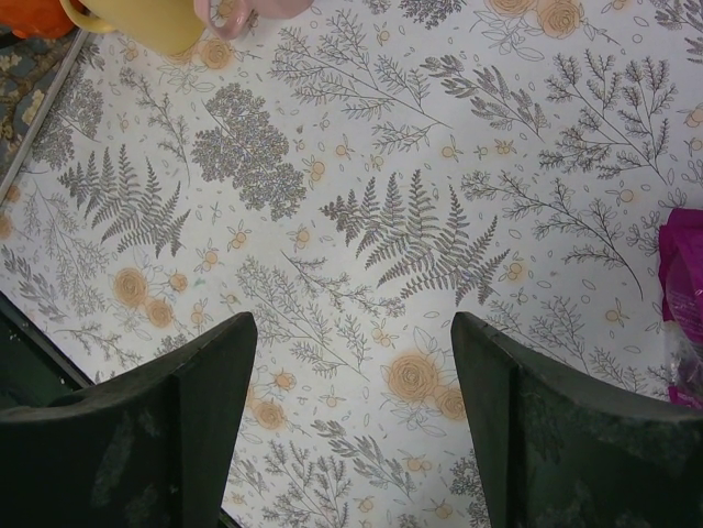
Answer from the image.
Question: right of the claw: the yellow mug? Answer yes or no.
Answer: no

Question: Along the gripper's pointing direction, would the yellow mug lie beyond a 16 cm advance? Answer yes or no.
Answer: yes

